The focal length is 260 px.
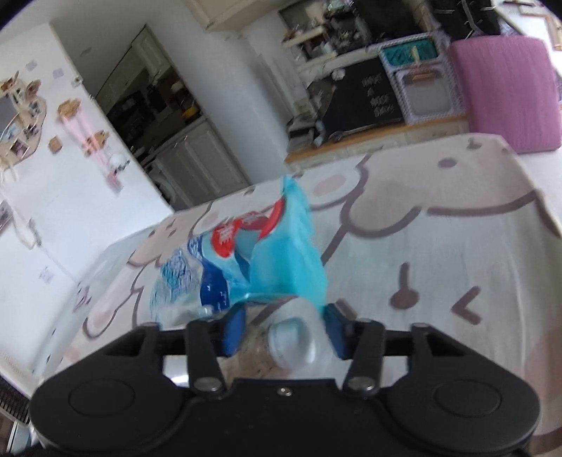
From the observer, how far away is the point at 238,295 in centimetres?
14.1

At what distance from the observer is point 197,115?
200.2 centimetres

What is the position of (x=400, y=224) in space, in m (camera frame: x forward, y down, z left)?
(0.224, -0.018, -0.104)

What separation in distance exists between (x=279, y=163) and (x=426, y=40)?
148.4 centimetres

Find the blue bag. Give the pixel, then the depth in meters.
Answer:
[260, 260], 0.138 meters

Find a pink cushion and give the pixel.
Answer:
[506,95]

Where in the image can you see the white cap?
(290, 338)

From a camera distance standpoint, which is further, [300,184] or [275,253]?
[300,184]

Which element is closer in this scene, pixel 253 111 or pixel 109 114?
pixel 253 111

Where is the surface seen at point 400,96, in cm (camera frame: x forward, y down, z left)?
(138.0, -95.0, -72.9)

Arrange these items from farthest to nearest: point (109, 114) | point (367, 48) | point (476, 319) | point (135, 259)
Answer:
point (109, 114)
point (367, 48)
point (135, 259)
point (476, 319)

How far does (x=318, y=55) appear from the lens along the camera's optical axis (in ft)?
4.77

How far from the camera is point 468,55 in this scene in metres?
0.88

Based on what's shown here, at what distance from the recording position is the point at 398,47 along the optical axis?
114.2 centimetres

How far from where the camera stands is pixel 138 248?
1.817 feet

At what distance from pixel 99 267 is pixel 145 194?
18.94 inches

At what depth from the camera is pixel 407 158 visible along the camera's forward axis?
0.979ft

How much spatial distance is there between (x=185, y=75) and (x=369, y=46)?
1.41 meters

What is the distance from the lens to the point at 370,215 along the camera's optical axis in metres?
0.26

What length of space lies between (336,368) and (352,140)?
185.7 cm
